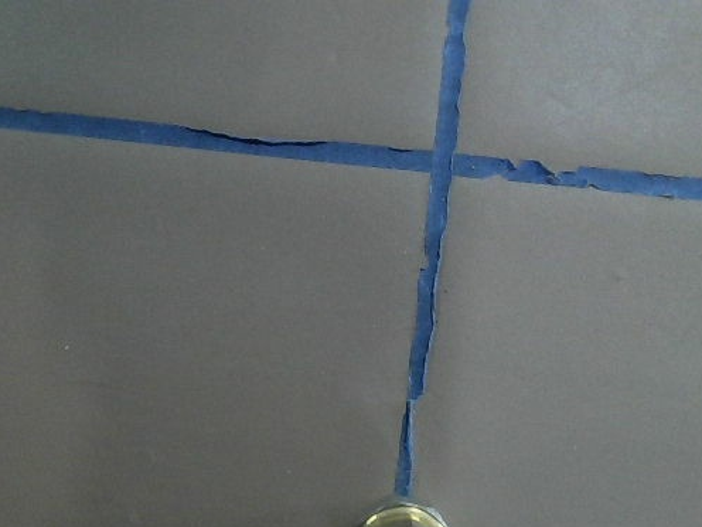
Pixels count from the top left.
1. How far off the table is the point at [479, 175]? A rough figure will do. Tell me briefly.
The point at [479, 175] is 0 cm above the table.
